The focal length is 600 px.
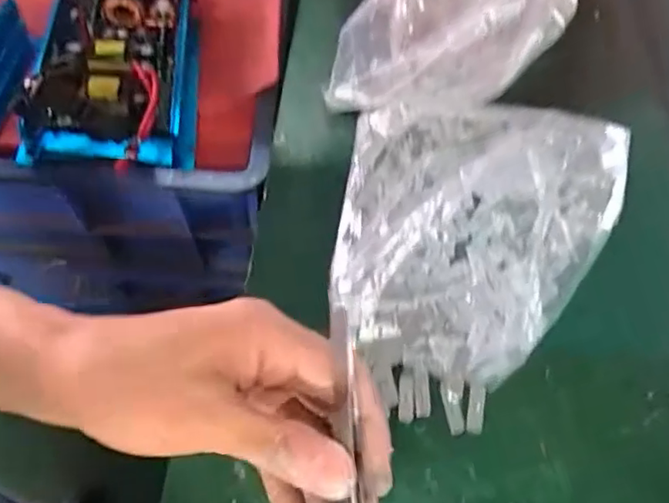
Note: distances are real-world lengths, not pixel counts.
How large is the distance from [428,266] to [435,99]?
13.0 centimetres

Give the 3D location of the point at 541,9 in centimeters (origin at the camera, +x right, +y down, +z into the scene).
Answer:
(13.7, -16.0, 39.6)

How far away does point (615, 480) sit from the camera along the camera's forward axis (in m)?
0.309

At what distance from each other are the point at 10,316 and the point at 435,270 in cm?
23.8

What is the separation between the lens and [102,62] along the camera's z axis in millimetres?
600

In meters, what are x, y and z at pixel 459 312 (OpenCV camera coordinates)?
(0.076, 0.037, 0.362)

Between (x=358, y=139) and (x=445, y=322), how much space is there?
139 mm

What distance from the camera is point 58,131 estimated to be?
0.601 metres

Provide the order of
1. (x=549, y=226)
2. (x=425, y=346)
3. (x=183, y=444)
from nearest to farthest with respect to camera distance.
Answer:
1. (x=183, y=444)
2. (x=425, y=346)
3. (x=549, y=226)

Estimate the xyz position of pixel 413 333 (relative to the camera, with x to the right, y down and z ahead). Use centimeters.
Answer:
(4.7, 4.9, 35.6)

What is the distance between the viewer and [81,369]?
0.761 ft

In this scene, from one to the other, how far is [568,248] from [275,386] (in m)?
0.228

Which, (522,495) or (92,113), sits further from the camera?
(92,113)

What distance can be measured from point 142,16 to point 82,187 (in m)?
0.221

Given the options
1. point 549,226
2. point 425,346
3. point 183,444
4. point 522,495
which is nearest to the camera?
point 183,444

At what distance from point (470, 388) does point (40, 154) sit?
0.469 meters

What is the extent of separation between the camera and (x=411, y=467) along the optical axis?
0.319m

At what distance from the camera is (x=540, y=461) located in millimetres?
314

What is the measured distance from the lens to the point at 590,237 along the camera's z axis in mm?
388

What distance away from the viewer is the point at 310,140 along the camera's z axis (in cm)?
43.9

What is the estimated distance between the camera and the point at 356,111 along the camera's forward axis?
42.7 centimetres

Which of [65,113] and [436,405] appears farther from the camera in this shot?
[65,113]

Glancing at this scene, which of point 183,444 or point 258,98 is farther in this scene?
point 258,98
